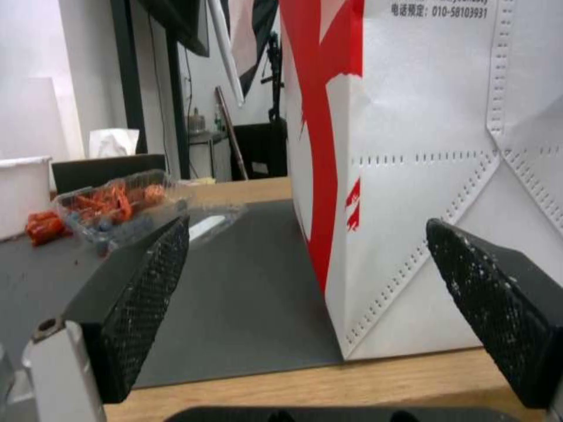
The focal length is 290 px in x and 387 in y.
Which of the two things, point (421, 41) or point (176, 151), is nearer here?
point (421, 41)

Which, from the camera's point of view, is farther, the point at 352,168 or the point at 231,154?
the point at 231,154

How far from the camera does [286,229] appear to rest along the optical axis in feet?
1.370

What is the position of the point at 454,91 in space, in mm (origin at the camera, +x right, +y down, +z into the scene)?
(92, -47, 148)

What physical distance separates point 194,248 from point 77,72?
0.661m

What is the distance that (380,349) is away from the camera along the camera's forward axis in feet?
0.548

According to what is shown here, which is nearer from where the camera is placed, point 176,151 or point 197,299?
point 197,299

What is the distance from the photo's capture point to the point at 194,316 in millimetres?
240

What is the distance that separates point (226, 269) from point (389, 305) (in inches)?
7.71

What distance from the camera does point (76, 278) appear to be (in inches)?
13.05

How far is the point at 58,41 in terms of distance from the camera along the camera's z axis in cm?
71.5

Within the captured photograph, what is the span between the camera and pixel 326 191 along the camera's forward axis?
0.187 metres

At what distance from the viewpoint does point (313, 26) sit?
18.9cm

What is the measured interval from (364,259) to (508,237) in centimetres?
8.6

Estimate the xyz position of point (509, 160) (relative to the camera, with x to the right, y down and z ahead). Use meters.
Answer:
(0.128, -0.020, 0.156)

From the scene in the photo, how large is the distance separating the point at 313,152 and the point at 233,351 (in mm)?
122

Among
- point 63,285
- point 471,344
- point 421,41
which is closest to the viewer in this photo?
point 421,41

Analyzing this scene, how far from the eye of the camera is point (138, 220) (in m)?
0.457

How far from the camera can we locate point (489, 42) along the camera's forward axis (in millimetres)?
146

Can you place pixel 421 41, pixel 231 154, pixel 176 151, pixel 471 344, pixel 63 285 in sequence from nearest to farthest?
1. pixel 421 41
2. pixel 471 344
3. pixel 63 285
4. pixel 176 151
5. pixel 231 154

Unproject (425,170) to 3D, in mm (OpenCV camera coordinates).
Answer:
(78, -16, 153)

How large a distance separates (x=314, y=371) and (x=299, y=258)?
0.509ft

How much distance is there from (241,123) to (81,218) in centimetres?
239.0
